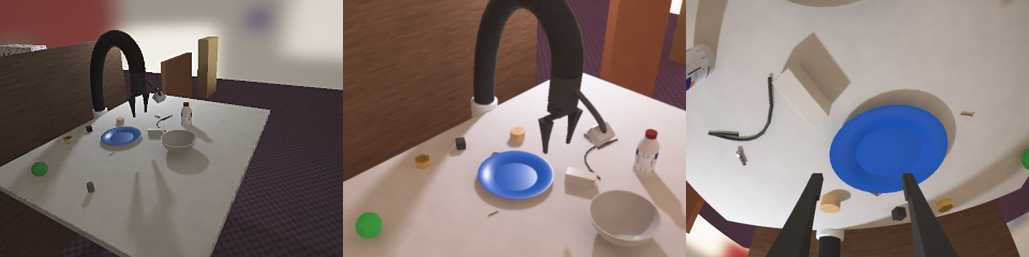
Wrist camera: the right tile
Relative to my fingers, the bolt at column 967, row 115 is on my right.
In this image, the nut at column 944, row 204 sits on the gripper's right.
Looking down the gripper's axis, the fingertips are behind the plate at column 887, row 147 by 0.129 meters.
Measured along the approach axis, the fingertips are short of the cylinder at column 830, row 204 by 0.109 meters.
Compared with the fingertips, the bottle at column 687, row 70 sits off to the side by 0.221 meters to the left.
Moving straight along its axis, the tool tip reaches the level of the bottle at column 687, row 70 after 0.061 meters.
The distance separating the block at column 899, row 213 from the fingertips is 0.318 meters.
